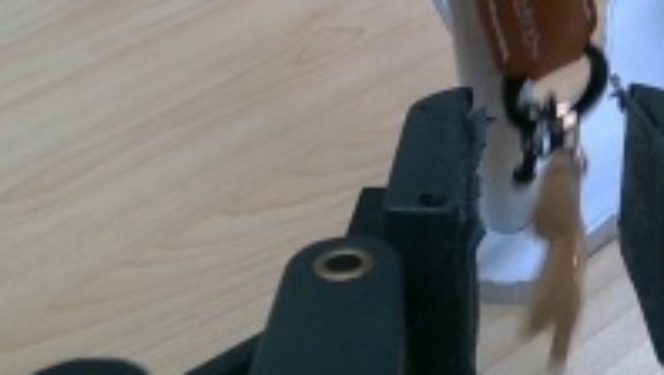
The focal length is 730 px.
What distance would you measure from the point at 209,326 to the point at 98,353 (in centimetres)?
3.6

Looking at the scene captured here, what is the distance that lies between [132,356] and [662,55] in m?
0.216

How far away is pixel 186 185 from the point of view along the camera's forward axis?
29.1 cm

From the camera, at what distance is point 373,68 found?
302mm

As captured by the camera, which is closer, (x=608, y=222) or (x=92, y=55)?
(x=608, y=222)

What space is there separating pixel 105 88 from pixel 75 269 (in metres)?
0.082

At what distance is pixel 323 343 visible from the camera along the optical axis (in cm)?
6.4

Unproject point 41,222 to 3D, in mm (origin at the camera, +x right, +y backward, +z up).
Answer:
(-104, -295, -11)

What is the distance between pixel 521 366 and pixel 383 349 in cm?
18.2

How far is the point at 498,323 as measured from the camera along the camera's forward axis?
0.238 metres

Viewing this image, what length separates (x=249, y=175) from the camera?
28.7 centimetres

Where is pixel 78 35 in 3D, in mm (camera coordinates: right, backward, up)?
(-110, -345, 69)

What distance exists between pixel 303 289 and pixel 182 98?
254 mm

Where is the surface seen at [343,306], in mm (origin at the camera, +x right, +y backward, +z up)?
(1, -67, -10)

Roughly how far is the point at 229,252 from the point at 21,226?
0.266 feet

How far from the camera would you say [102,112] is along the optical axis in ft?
1.044

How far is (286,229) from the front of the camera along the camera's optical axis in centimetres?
27.2

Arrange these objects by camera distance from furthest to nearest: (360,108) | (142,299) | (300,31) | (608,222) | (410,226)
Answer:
(300,31) > (360,108) > (142,299) > (608,222) > (410,226)

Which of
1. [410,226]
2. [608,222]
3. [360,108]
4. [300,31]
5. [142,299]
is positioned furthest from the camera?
[300,31]

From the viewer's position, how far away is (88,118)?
0.318 meters

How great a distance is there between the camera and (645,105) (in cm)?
8.9

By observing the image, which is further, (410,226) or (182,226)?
(182,226)

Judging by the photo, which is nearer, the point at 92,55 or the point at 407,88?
the point at 407,88
